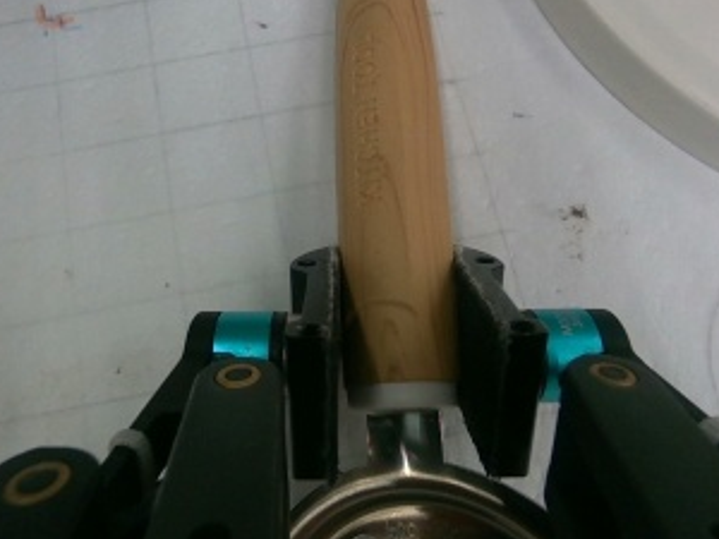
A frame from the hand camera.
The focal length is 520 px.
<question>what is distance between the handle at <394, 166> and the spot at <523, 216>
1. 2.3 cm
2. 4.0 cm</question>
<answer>2</answer>
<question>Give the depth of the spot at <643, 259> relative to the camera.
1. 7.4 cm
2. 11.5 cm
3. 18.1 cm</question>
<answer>2</answer>
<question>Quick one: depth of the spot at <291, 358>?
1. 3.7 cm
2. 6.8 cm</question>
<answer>2</answer>
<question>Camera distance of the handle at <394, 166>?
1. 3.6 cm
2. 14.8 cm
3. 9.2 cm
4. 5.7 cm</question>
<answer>3</answer>
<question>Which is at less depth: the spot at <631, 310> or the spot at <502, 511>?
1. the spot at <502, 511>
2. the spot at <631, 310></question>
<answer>1</answer>
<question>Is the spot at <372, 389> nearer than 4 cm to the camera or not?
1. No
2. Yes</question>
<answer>1</answer>
